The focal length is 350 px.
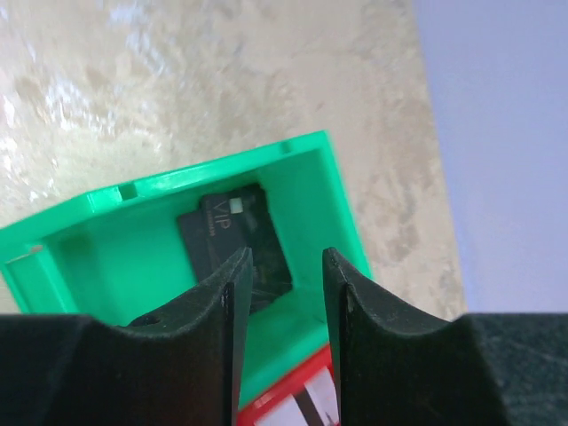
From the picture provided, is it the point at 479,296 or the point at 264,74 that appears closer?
the point at 264,74

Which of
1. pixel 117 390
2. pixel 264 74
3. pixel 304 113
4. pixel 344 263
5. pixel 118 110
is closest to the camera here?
pixel 117 390

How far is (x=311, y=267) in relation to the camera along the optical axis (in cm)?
25.4

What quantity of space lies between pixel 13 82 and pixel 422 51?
424 millimetres

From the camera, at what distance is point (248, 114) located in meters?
0.279

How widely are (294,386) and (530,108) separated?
0.359 metres

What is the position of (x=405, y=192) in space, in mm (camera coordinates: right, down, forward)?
(127, -28, 385)

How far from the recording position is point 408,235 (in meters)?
0.380

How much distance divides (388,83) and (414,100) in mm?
47

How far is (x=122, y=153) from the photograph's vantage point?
0.222 meters

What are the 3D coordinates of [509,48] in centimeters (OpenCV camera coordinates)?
(23.0, -17.7, 35.9)

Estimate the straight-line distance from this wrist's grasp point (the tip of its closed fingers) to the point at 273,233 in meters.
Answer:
0.125

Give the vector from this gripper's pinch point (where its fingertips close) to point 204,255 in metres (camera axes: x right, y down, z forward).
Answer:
(-0.058, 0.010, 0.092)

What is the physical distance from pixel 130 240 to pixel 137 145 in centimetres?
6.3

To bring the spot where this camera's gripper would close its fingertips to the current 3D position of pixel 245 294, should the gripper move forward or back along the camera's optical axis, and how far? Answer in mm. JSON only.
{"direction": "back", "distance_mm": 30}

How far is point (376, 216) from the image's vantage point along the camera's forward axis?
35.4 cm

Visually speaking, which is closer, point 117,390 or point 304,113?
point 117,390

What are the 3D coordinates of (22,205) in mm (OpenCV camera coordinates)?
(-147, -7, 190)

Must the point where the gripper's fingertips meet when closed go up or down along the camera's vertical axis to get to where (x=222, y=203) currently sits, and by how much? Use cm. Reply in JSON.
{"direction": "up", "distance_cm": 2.6}

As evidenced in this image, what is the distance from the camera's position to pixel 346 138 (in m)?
0.340

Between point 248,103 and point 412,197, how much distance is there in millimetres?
214

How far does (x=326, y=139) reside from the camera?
215mm

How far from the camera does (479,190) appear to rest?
1.344ft

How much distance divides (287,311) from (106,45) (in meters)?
0.215

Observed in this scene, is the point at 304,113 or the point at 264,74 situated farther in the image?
the point at 304,113

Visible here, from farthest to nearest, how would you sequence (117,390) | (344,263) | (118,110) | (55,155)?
(118,110) → (55,155) → (344,263) → (117,390)

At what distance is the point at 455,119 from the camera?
416 mm
